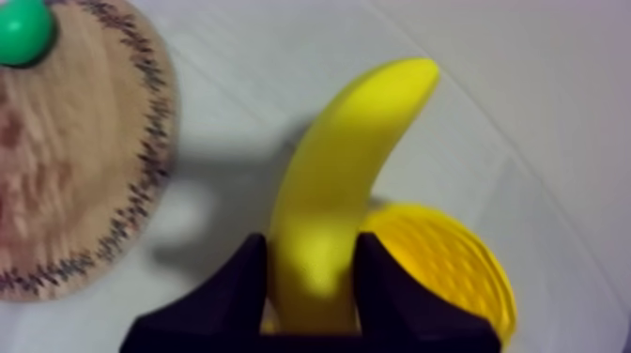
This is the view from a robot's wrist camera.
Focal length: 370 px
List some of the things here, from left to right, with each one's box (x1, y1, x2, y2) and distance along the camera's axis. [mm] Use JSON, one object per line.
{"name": "round wooden board", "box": [0, 0, 177, 300], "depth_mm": 261}
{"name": "yellow round lid", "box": [362, 205, 516, 345], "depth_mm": 307}

